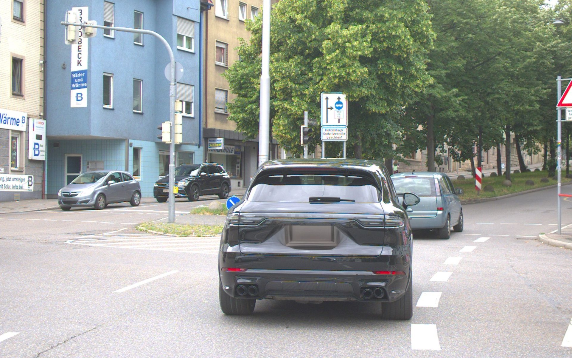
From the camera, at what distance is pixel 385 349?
29.0 ft

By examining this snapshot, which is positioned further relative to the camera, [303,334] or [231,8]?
[231,8]

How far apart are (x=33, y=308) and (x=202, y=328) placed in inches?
94.0

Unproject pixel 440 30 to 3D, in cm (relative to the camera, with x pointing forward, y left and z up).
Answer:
(4044, -619, 568)

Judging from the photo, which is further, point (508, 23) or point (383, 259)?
point (508, 23)

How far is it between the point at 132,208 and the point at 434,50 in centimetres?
1325

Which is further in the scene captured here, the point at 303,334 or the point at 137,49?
the point at 137,49

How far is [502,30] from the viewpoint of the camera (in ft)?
132

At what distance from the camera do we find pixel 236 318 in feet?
33.1

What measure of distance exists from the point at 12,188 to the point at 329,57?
15540 millimetres

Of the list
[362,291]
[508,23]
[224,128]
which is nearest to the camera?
[362,291]

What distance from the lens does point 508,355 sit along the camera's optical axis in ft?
28.3

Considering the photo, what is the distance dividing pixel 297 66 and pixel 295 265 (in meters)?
25.9

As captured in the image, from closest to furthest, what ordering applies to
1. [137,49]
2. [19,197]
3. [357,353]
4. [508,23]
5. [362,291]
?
[357,353]
[362,291]
[508,23]
[19,197]
[137,49]

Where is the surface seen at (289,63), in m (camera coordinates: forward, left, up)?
(36.09, -0.18, 3.94)

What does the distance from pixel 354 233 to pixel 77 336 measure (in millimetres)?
2704

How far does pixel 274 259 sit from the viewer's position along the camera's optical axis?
9.40m

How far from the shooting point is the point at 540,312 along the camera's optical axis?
11615mm

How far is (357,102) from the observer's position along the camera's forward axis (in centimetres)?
3362

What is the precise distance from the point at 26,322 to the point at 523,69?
3396 cm

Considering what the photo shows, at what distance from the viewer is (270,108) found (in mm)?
36744

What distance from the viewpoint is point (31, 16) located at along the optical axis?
146ft

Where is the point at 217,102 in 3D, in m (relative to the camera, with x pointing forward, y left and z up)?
(55.40, 3.61, 3.93)
